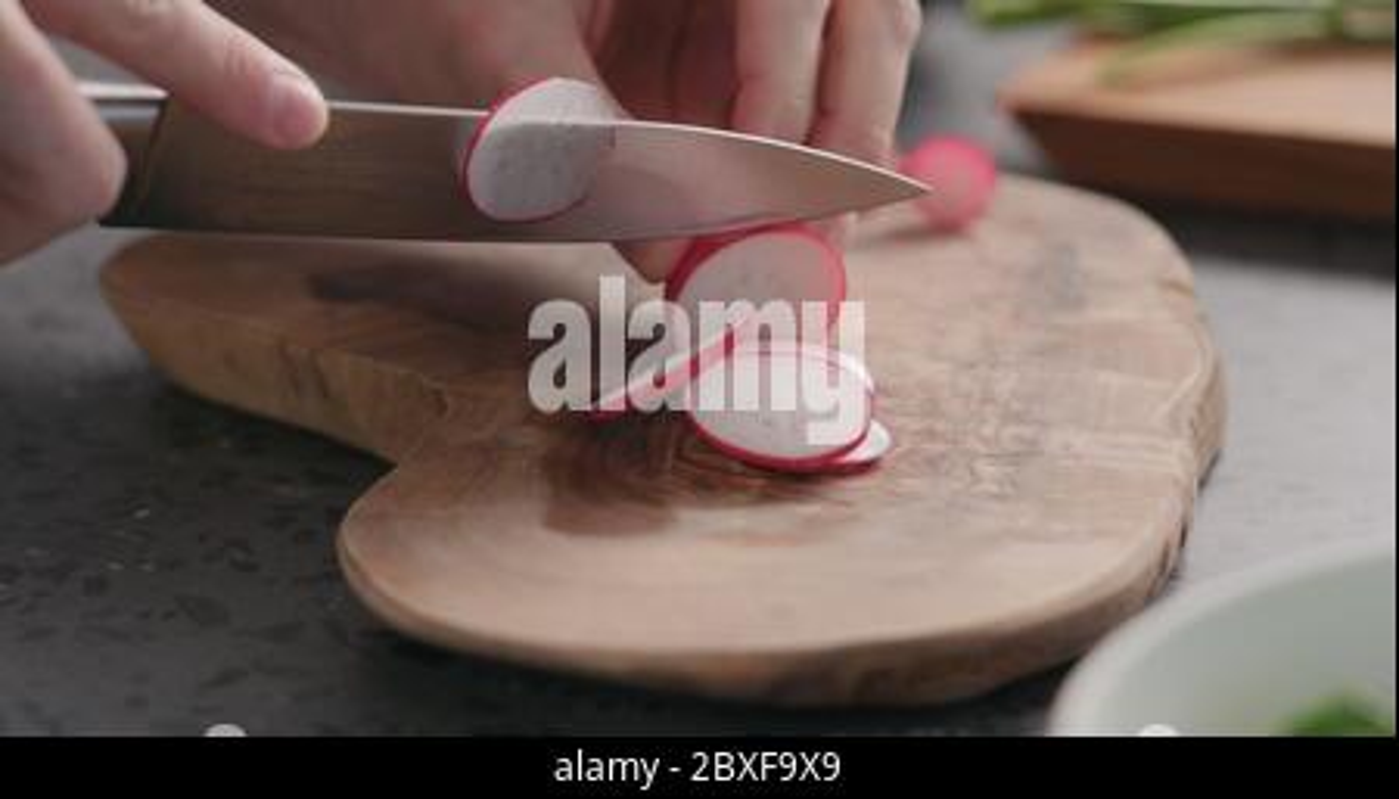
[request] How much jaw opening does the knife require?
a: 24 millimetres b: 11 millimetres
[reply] a
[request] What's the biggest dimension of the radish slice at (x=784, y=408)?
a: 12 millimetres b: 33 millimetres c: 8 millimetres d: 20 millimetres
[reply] b
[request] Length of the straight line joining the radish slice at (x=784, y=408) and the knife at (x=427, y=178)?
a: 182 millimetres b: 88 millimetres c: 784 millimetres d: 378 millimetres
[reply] b
